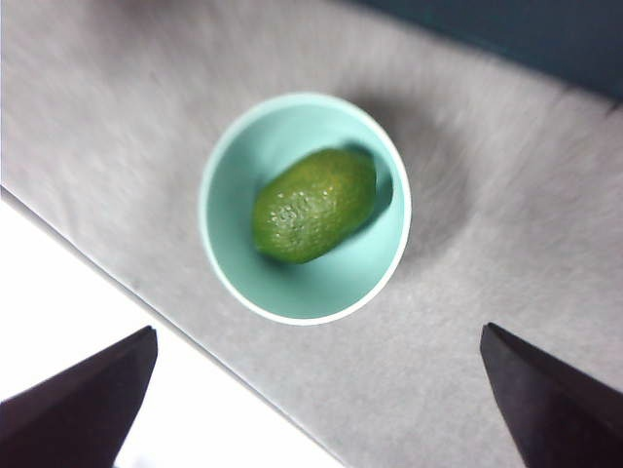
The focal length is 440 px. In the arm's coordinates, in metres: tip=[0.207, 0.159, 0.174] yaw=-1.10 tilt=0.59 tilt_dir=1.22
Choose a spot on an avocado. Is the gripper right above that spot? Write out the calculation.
Avocado: pixel (314, 204)
Spot straight below the gripper: (424, 295)
Gap right in the image ≈ -0.049 m
Gap up in the image ≈ 0.051 m
Image right, in the arm's axes = (cos(yaw), sin(yaw)) = (cos(-1.10), sin(-1.10)) = (0.454, -0.891)
Image up, in the arm's axes = (-sin(yaw), cos(yaw)) = (0.891, 0.454)
Move = gap right * image right + gap up * image up = -0.049 * (0.454, -0.891) + 0.051 * (0.891, 0.454) = (0.023, 0.067) m
Goal = tip + move = (0.207, 0.159) + (0.023, 0.067) = (0.230, 0.226) m
Length of the move = sqrt(0.023^2 + 0.067^2) = 0.071 m
Lined up (within 0.02 m)? 0.071 >= 0.02, so no
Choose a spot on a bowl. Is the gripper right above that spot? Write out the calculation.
Bowl: pixel (209, 194)
Spot straight below the gripper: (424, 295)
Gap right in the image ≈ -0.118 m
Gap up in the image ≈ 0.059 m
Image right, in the arm's axes = (cos(yaw), sin(yaw)) = (cos(-1.10), sin(-1.10)) = (0.454, -0.891)
Image up, in the arm's axes = (-sin(yaw), cos(yaw)) = (0.891, 0.454)
Move = gap right * image right + gap up * image up = -0.118 * (0.454, -0.891) + 0.059 * (0.891, 0.454) = (-0.001, 0.132) m
Goal = tip + move = (0.207, 0.159) + (-0.001, 0.132) = (0.206, 0.291) m
Length of the move = sqrt((-0.001)^2 + 0.132^2) = 0.132 m
Lined up (within 0.02 m)? 0.132 >= 0.02, so no
